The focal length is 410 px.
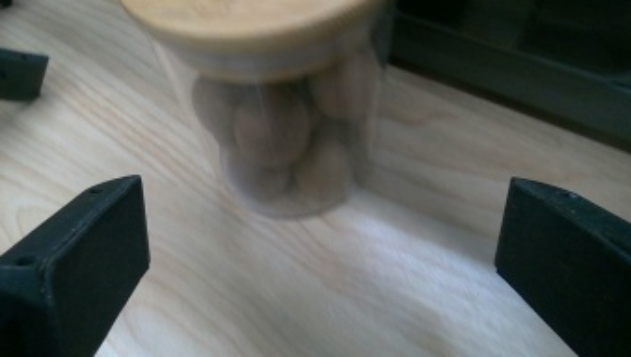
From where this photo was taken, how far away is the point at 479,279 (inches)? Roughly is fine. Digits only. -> 5
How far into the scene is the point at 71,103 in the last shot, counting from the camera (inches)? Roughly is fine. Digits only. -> 7
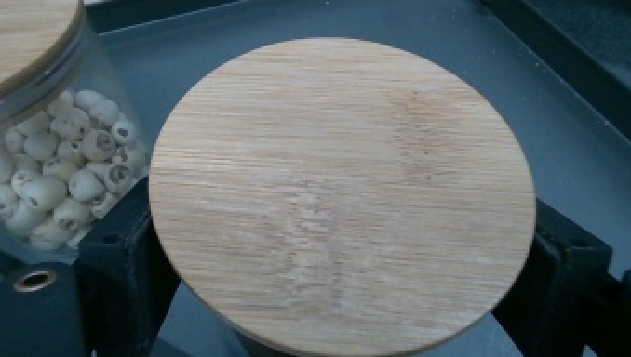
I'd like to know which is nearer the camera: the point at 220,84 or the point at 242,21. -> point at 220,84
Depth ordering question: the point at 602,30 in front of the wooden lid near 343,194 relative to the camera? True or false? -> false
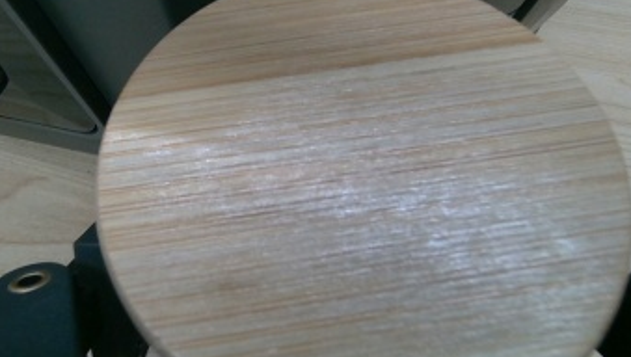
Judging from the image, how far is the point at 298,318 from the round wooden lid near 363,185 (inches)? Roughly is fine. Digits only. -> 1
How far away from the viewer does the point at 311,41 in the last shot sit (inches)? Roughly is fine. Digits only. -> 3
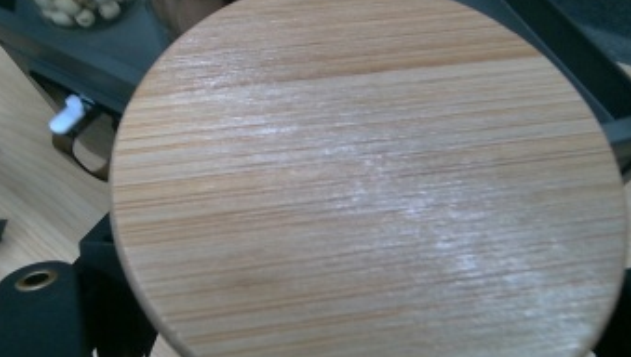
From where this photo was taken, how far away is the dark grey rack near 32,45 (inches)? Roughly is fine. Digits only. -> 8
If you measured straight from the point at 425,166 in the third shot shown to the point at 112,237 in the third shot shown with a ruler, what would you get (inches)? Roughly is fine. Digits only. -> 2
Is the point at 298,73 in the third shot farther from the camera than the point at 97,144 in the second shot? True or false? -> false
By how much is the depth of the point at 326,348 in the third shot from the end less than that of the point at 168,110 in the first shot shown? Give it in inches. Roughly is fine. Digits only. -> 5
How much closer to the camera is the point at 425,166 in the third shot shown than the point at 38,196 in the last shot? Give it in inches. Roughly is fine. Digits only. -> 9
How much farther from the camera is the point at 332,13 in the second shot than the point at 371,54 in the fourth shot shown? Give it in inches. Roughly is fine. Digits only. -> 7
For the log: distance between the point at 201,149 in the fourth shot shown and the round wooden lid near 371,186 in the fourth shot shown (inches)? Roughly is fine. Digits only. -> 1
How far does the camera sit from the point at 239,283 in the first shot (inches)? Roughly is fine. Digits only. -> 5
